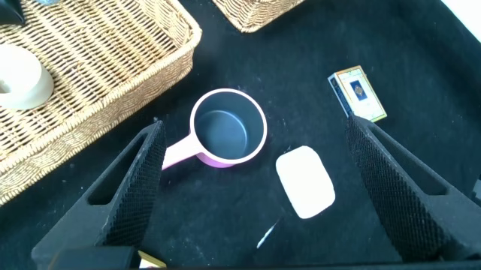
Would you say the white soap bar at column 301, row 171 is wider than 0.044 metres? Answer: yes
